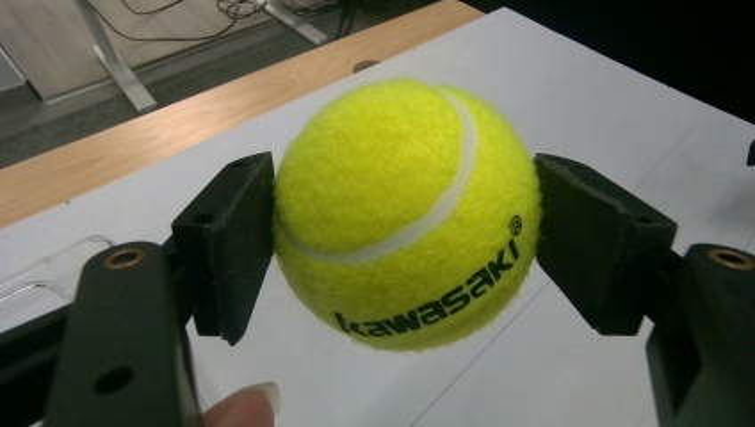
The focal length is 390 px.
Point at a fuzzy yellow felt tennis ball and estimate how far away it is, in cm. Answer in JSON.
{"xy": [405, 214], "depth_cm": 6.3}
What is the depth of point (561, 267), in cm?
8.7
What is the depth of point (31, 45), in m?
1.66
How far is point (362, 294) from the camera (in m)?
0.07
